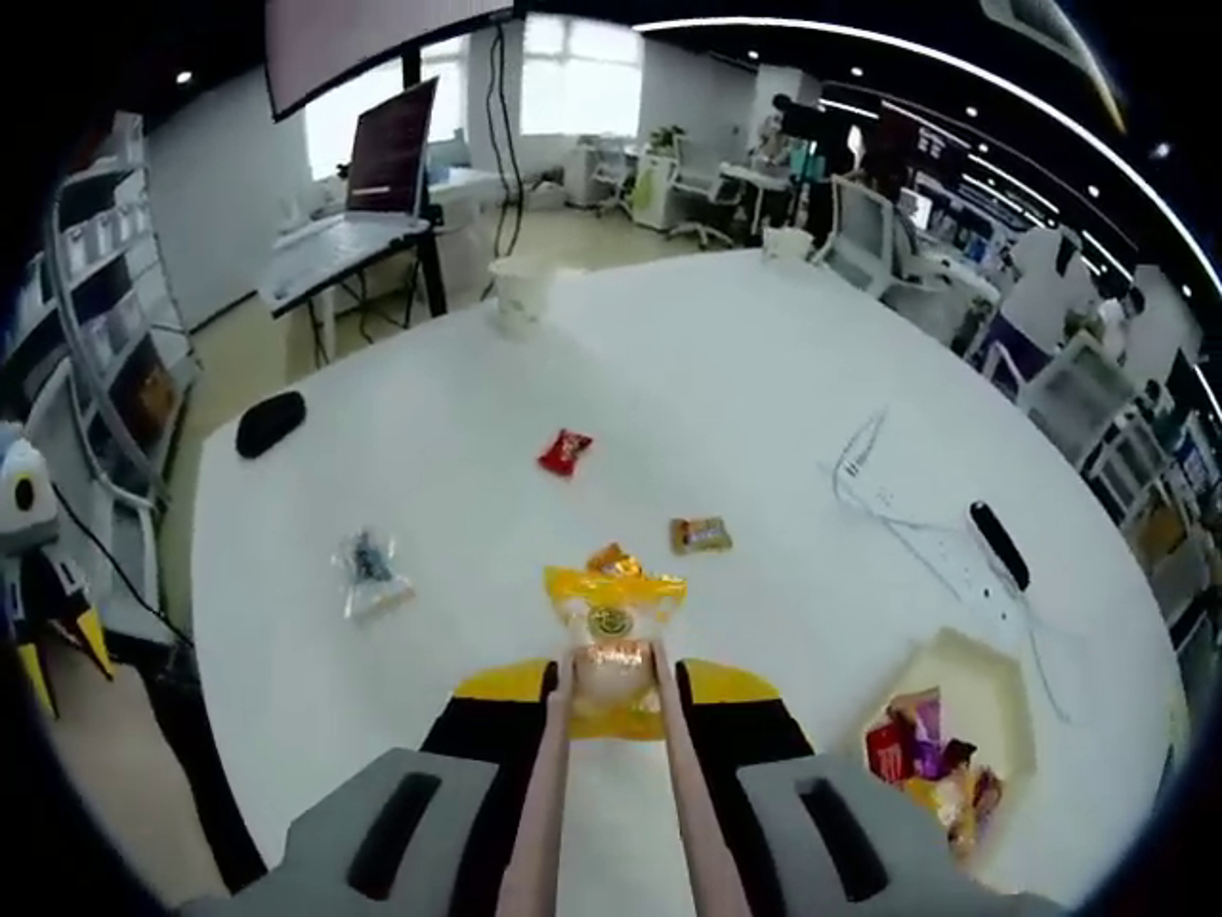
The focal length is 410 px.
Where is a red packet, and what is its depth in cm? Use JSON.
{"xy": [564, 451], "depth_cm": 32.2}
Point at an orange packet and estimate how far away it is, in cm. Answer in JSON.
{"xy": [611, 562], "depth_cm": 26.4}
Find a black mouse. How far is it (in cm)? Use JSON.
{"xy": [270, 425], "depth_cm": 31.5}
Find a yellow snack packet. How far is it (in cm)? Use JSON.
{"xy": [611, 616], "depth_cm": 13.6}
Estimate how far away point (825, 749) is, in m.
0.187
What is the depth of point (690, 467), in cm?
33.6
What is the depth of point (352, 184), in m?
0.524
